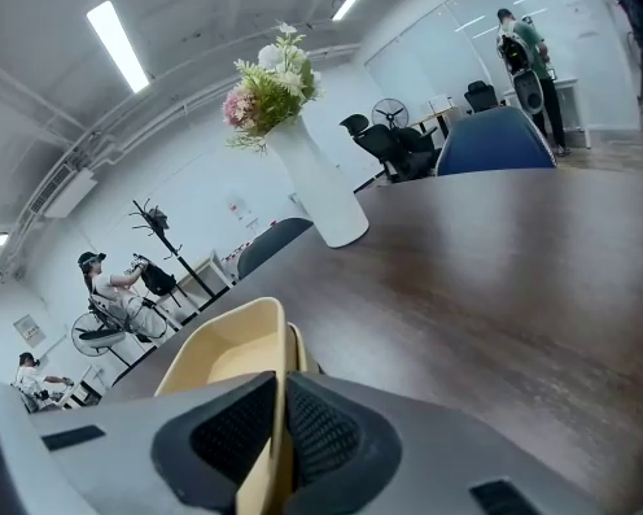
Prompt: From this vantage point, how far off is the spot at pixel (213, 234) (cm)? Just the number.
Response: 274.7

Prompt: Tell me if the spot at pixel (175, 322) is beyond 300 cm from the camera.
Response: no

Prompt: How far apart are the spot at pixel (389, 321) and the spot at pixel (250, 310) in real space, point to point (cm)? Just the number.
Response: 12.6

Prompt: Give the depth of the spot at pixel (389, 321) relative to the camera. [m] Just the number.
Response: 0.177

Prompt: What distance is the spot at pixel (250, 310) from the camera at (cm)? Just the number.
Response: 14.9

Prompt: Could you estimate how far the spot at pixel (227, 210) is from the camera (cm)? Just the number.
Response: 280.5

